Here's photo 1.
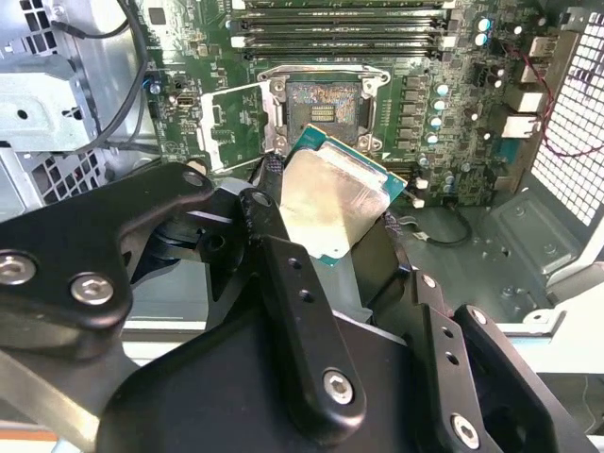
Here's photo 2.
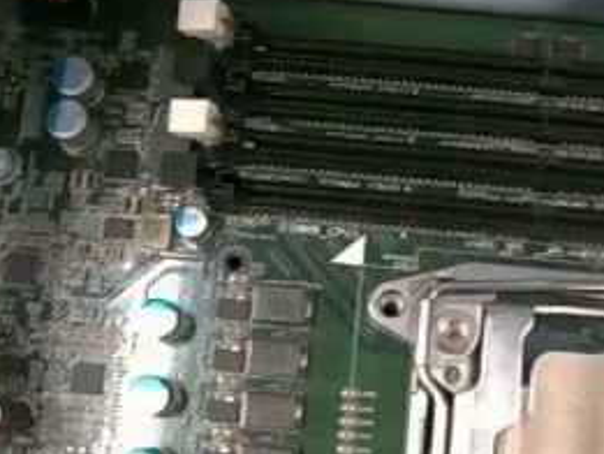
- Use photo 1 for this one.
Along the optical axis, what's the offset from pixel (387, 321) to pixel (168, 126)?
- 0.205 m.
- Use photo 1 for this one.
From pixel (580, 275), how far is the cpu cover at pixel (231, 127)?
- 0.269 m.
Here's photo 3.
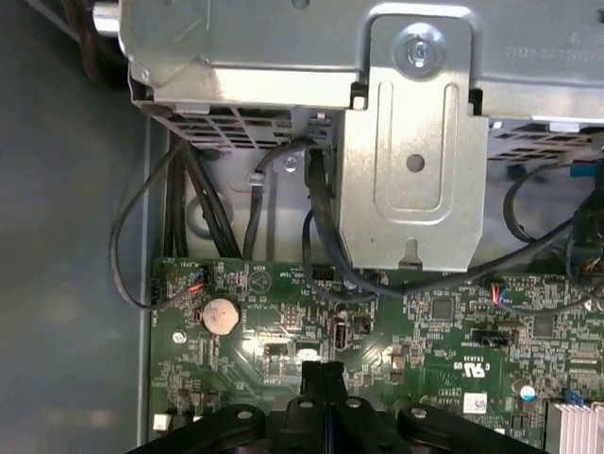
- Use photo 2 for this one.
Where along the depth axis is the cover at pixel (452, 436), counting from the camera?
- 0.171 m.
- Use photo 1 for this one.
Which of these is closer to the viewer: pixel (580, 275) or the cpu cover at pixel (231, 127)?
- Pixel (580, 275).
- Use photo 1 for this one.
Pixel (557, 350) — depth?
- 0.243 m.
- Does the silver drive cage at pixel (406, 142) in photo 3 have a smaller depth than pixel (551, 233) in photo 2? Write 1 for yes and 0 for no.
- 1
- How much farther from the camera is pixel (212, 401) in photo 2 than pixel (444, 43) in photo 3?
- 0.056 m.
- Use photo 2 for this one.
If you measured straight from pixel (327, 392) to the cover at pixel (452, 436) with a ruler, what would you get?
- 0.026 m.
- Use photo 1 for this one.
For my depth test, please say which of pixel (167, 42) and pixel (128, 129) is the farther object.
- Pixel (128, 129).
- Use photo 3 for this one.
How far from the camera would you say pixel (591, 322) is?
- 0.208 m.
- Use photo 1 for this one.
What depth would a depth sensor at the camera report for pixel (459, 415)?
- 0.069 m.
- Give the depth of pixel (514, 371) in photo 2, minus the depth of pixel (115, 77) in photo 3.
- 0.029 m.
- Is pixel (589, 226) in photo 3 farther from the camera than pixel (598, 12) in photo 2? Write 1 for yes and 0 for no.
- 0
